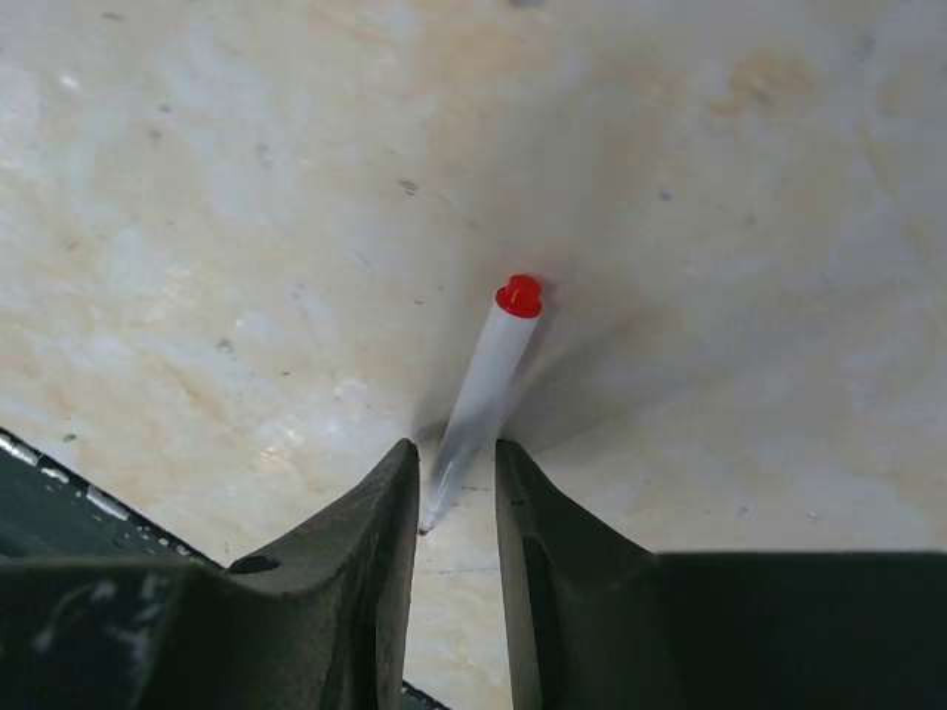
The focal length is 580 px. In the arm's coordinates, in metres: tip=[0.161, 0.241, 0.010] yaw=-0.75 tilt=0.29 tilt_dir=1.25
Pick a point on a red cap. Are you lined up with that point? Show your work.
Red cap: pixel (518, 296)
Going straight down, the gripper lands at: (458, 438)
Offset right in the picture ≈ 0.013 m
Offset up in the picture ≈ 0.045 m
Picture right, in the arm's axes = (cos(yaw), sin(yaw)) = (cos(-0.75), sin(-0.75)) = (0.732, -0.682)
Picture up, in the arm's axes = (-sin(yaw), cos(yaw)) = (0.682, 0.732)
Move = offset right * picture right + offset up * picture up = 0.013 * (0.732, -0.682) + 0.045 * (0.682, 0.732) = (0.040, 0.024) m
New position = tip + move = (0.161, 0.241) + (0.040, 0.024) = (0.201, 0.265) m
Length of the move = sqrt(0.040^2 + 0.024^2) = 0.047 m
Lined up (within 0.02 m)? 0.047 >= 0.02, so no
